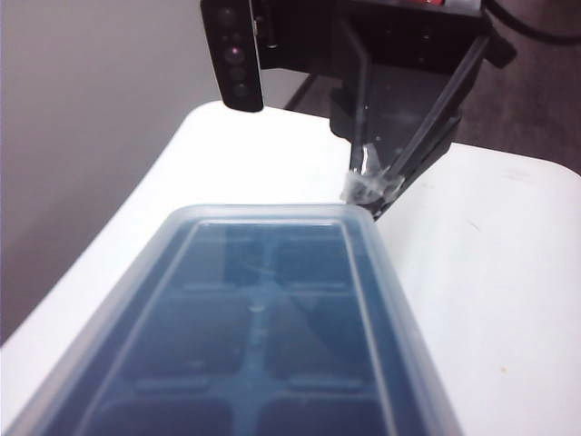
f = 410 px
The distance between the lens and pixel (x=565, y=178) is 43 centimeters.
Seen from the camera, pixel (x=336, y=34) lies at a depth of 17 centimeters.
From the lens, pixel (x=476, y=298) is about 33 centimeters away.
